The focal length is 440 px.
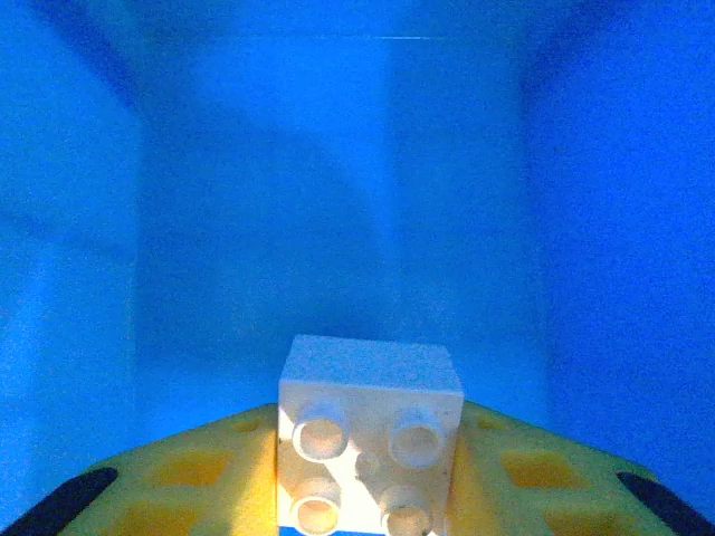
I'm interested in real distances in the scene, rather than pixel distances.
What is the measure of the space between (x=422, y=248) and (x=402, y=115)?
0.139 ft

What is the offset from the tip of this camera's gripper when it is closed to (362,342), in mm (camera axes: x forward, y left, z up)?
(4, 0, 18)

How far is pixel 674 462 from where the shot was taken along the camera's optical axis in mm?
88

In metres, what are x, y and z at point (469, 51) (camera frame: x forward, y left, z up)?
(0.139, -0.036, 0.069)

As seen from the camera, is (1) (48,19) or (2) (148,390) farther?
(2) (148,390)

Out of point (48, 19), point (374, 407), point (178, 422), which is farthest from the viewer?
point (178, 422)

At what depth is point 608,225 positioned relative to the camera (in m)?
0.11

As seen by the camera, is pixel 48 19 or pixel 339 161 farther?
pixel 339 161

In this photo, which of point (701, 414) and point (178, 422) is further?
point (178, 422)

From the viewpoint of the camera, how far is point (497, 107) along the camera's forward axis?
13.8 centimetres

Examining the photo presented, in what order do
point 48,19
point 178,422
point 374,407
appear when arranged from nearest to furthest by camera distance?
point 374,407, point 48,19, point 178,422

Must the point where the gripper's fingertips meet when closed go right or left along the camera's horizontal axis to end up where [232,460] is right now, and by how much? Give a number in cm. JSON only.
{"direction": "left", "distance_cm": 2.1}

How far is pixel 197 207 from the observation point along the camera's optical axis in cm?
13.0

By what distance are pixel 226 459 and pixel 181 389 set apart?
65 millimetres

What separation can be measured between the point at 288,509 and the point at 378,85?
0.390ft

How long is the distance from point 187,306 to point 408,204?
0.240 feet

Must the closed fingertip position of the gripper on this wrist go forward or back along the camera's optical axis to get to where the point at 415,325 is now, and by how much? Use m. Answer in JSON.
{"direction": "forward", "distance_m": 0.039}

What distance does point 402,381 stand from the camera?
0.08 metres

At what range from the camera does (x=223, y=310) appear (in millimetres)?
128

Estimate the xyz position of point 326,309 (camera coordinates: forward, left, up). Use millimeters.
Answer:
(130, 9, -13)

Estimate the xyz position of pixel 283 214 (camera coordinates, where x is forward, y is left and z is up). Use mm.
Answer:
(131, 22, 16)

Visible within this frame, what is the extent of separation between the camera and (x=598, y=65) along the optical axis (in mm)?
110

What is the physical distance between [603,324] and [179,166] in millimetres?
127

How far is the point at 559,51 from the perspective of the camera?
0.407 ft

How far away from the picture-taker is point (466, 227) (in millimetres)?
135

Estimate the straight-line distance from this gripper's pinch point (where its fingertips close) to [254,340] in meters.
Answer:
0.05

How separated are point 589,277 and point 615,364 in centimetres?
2.3
